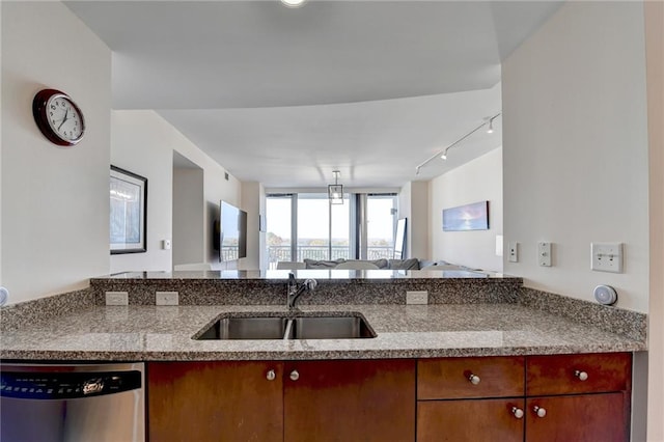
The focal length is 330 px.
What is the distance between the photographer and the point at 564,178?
139cm

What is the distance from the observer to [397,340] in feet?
3.72

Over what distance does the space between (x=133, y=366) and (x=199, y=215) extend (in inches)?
150

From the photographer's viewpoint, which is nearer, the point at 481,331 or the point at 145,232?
the point at 481,331

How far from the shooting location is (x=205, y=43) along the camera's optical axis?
5.49ft

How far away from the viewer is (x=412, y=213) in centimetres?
722

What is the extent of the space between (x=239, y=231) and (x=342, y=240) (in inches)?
118

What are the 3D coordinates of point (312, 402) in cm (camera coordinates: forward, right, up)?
(107, -6, -59)

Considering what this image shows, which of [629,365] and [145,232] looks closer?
[629,365]

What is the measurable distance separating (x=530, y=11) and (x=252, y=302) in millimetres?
1894

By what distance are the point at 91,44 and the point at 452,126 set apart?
10.4ft

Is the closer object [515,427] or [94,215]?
[515,427]

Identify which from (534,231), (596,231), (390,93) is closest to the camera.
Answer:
(596,231)

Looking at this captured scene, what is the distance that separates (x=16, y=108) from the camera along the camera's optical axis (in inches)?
48.6

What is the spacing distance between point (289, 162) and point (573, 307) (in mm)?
4498

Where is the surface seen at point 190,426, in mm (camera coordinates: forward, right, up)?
(1051, -456, -663)

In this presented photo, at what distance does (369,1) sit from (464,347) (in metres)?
1.43

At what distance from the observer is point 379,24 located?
155 centimetres

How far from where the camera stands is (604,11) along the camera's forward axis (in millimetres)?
1207

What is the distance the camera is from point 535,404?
1092mm

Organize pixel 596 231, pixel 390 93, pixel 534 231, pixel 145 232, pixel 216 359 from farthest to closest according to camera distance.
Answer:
pixel 145 232 > pixel 390 93 > pixel 534 231 > pixel 596 231 > pixel 216 359

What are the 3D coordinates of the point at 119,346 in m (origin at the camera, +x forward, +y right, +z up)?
(1.07, -0.70, -0.41)

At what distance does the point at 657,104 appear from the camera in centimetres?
104
